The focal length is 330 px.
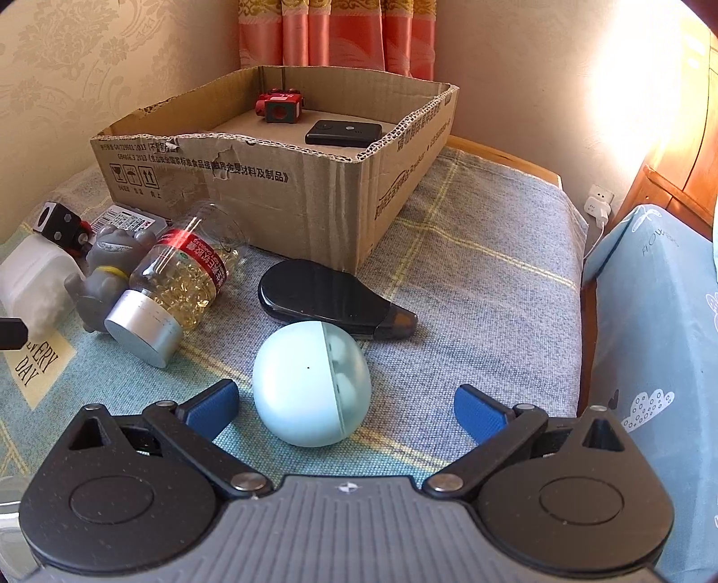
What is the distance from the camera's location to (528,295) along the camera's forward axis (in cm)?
19.4

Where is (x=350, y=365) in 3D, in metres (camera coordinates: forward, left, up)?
(0.132, -0.001, -0.023)

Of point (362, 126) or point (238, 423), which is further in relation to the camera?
point (362, 126)

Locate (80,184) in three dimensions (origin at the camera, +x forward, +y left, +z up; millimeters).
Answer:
(274, 309, 142)

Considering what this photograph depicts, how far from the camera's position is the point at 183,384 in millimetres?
151

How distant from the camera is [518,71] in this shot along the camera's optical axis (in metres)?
0.671

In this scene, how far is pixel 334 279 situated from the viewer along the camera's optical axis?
0.181 meters

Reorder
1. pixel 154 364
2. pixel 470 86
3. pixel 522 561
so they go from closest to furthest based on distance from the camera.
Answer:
1. pixel 522 561
2. pixel 154 364
3. pixel 470 86

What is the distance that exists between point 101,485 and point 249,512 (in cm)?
3.0

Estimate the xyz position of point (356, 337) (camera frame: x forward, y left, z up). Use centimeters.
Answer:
(17.0, -0.4, -1.5)

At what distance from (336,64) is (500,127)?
0.541m

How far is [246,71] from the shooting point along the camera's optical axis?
1.051 feet

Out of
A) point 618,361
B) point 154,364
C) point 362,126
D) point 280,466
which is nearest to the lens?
point 280,466

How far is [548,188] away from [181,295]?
1.130 ft

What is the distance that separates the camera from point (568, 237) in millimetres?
239

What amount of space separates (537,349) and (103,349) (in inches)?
10.04

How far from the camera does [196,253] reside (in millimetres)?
155

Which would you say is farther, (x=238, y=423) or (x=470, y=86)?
(x=470, y=86)

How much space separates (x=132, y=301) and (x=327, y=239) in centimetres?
10.3

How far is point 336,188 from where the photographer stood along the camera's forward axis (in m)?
0.145

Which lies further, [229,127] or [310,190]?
[229,127]

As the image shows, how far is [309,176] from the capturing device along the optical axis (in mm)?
146

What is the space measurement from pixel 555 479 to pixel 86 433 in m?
0.111
